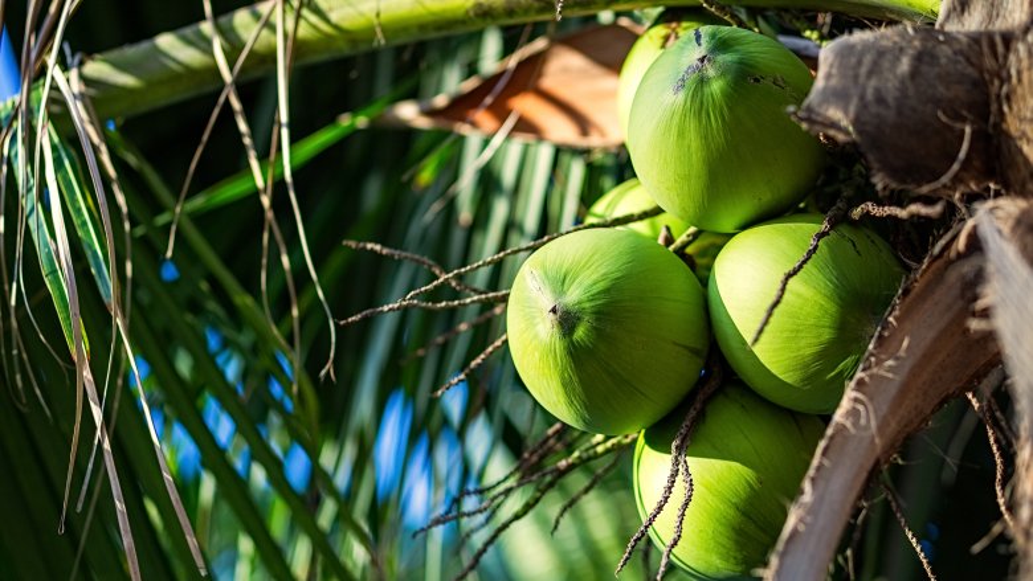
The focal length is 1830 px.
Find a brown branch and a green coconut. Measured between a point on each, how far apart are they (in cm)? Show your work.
Brown branch: pixel (527, 249), depth ≈ 186.7 cm
Green coconut: pixel (723, 130), depth ≈ 169.9 cm
Difference across the image ≈ 21.0 cm
Depth difference = 186.7 - 169.9 = 16.8 cm
Straight-line distance = √(difference across the image² + depth difference²) = √(21.0² + 16.8²) = 26.9 cm
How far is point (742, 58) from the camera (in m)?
1.73
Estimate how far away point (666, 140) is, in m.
1.72
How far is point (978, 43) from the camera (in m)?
1.42
